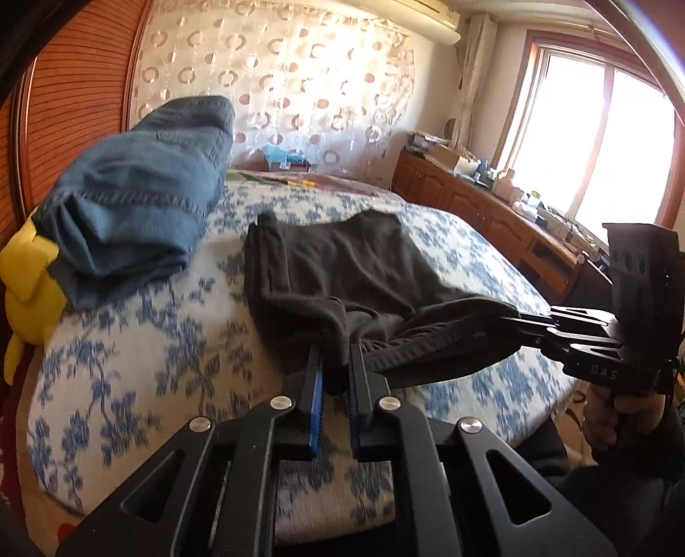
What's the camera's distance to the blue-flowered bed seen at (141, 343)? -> 153 mm.
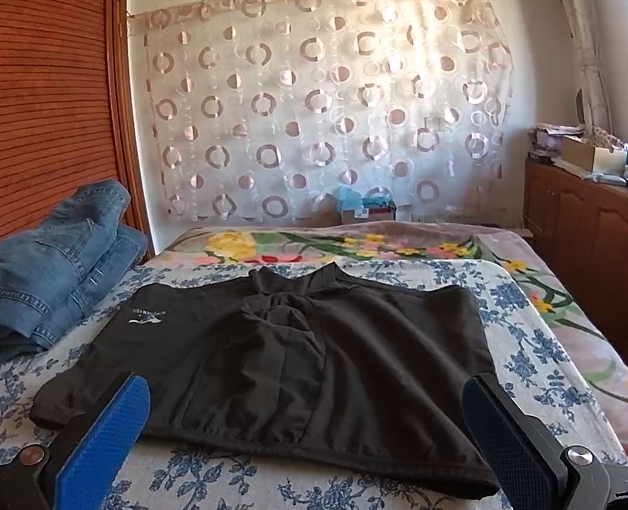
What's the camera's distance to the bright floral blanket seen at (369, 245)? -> 1336 mm.
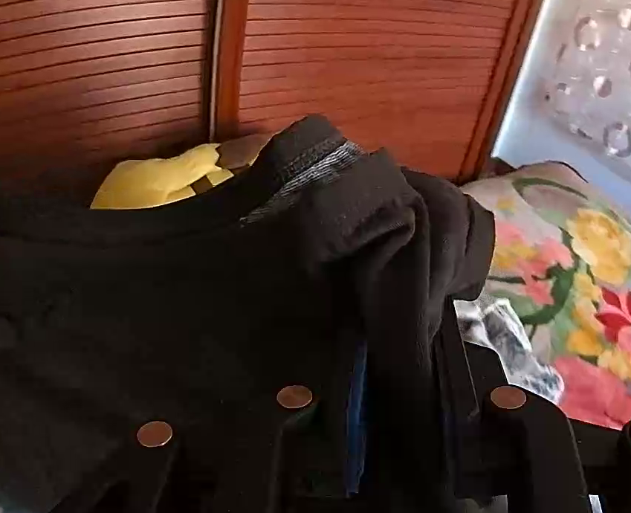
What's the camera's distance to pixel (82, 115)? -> 623 mm.
